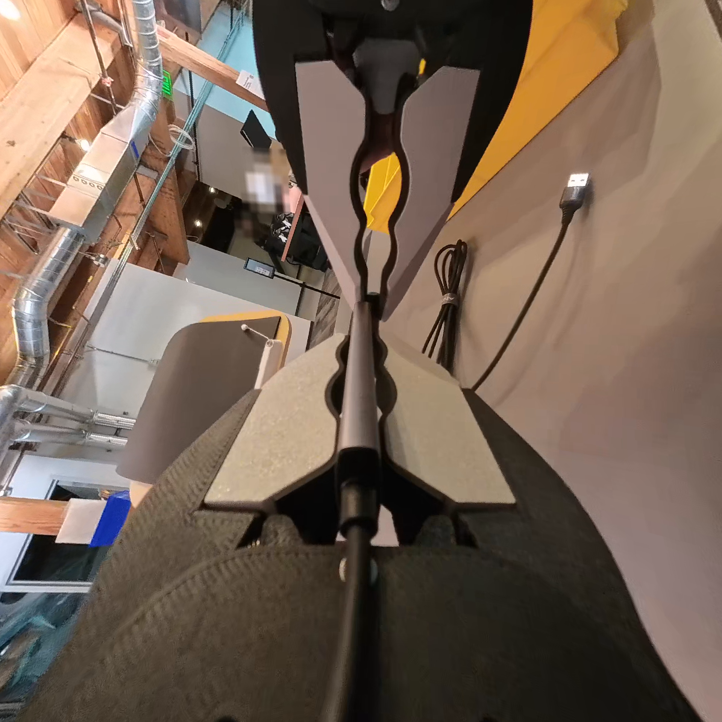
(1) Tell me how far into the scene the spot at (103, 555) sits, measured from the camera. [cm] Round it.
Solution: Approx. 368 centimetres
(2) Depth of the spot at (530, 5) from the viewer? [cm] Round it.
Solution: Approx. 9 centimetres
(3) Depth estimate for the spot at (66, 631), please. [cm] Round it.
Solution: Approx. 371 centimetres
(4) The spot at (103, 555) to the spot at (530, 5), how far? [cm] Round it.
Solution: Approx. 540 centimetres
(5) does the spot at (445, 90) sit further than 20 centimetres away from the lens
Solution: No
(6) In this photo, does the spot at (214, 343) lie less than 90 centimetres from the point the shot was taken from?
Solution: Yes
